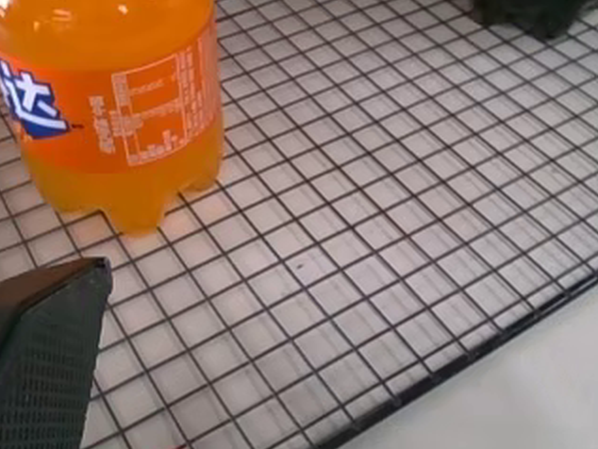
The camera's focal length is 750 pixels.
Going by depth from the camera, is the surface at x=87, y=310 the nearer one relative to the surface at x=166, y=148? Yes or no?
Yes.
In terms of depth, which comes first from the camera: the surface at x=297, y=438 or the surface at x=589, y=225?
The surface at x=297, y=438.
Check whether the distance from the camera to the surface at x=87, y=110 exceeds 5 inches. Yes or no?
Yes.
Is the surface at x=540, y=102 more than 20 inches from where the picture was taken? Yes or no?
No.
What's the straight distance from the surface at x=161, y=163 over to the surface at x=540, y=102 in inches?
5.9 inches.
